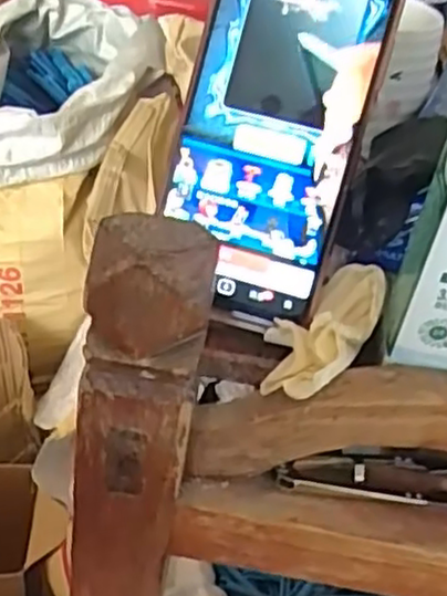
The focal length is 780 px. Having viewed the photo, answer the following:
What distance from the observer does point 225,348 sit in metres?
0.340

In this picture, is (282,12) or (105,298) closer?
(105,298)

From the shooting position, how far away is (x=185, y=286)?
26.5 centimetres

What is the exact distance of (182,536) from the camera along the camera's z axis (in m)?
0.339

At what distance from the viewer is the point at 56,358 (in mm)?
1134

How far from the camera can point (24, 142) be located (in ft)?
3.095

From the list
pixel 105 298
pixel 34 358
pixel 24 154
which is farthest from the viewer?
pixel 34 358

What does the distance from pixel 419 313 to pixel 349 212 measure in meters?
0.058

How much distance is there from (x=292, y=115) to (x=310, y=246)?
0.055m

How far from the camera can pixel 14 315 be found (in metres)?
1.089

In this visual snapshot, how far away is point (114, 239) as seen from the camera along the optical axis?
0.269 meters

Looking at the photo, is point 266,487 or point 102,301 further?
point 266,487

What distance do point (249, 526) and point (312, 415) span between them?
2.40 inches

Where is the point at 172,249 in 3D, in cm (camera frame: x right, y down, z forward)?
(-1.8, -1.6, 26.6)

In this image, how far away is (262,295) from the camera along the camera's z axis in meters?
0.335

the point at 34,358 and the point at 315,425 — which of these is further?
the point at 34,358

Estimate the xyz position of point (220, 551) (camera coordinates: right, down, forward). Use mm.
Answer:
(-1, 113, 343)

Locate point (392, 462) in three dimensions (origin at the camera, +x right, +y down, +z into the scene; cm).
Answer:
(7.9, 7.7, 36.0)

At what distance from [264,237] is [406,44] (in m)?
0.160

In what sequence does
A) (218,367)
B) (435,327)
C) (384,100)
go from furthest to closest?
(384,100), (218,367), (435,327)

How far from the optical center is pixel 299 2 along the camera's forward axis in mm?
329

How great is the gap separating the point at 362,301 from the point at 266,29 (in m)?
0.123

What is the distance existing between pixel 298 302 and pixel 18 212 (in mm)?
759
